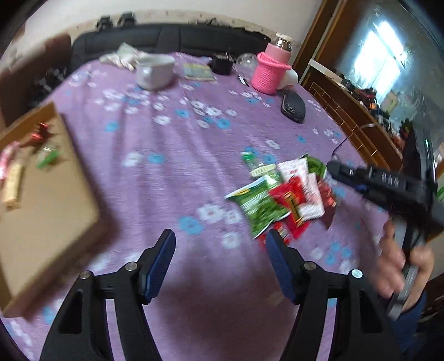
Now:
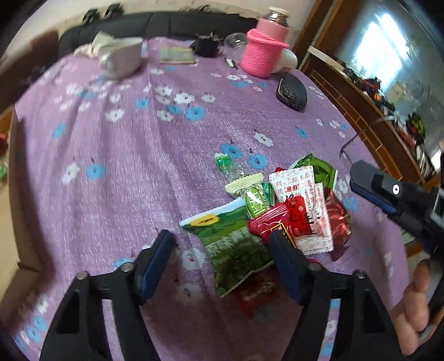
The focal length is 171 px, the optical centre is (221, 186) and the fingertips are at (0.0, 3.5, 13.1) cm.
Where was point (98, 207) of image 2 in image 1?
[163, 183]
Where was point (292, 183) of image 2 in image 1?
[293, 168]
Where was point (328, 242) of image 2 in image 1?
[320, 208]
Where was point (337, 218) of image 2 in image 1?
[326, 195]
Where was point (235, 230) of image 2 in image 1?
[261, 195]
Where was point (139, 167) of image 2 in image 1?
[190, 157]
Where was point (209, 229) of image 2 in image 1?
[243, 196]
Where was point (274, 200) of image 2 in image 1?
[283, 179]
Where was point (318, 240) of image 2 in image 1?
[313, 206]
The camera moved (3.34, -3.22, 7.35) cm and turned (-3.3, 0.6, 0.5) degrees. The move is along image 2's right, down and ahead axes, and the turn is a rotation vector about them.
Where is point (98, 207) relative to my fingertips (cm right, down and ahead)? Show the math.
Same point in image 1: (163, 183)
Lens distortion: too large to triangulate
Depth by eye: about 11.5 cm
Right of the camera: about -10.2 cm
Down from the camera: about 1.7 cm
From the fingertips = (right, down, depth) - fingertips = (-10.2, 1.7, 11.5) - (0.0, 3.5, 13.1) = (-10.2, -1.8, -1.6) cm
Between the fingers? no
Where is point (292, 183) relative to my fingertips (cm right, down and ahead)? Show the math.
Same point in image 1: (293, 168)
Lens distortion: too large to triangulate
Depth by eye: about 12.6 cm
Right of the camera: about 5.6 cm
Down from the camera: about -0.2 cm
From the fingertips = (right, down, depth) - fingertips = (5.6, -0.2, 12.6) - (0.0, 3.5, 13.1) = (5.6, -3.7, -0.5) cm
Between the fingers? no
